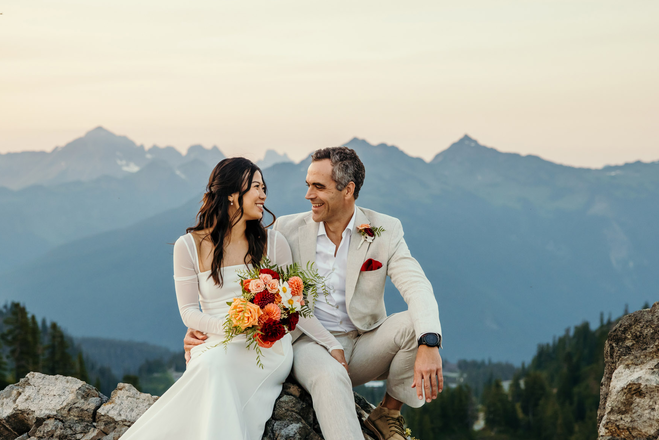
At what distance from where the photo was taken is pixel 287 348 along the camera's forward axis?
7738mm

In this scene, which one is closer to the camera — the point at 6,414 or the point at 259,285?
the point at 259,285

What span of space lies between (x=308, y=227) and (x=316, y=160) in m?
0.86

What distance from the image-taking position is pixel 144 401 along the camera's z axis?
8.78 metres

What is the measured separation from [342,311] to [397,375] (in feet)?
3.30

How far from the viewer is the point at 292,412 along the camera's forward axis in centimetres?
812

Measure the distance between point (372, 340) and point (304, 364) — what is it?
1001 mm

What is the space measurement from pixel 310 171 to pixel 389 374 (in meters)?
2.63

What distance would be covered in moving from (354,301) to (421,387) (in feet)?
4.94

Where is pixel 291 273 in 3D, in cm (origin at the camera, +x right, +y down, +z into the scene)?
(-44, 62, 792)

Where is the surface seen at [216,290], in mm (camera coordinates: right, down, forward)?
(-1337, 835, 8096)

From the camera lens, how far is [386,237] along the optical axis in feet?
27.6

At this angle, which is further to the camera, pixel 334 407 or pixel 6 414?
pixel 6 414

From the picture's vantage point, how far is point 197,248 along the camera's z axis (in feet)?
27.0

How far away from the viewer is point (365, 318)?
8370mm

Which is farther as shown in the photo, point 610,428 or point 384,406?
point 384,406

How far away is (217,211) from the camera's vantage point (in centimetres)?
808

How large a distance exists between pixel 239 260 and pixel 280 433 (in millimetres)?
2077

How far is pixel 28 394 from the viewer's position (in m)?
8.89

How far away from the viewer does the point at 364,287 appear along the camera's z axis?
835cm

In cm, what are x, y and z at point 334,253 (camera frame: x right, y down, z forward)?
(6, 42, 852)
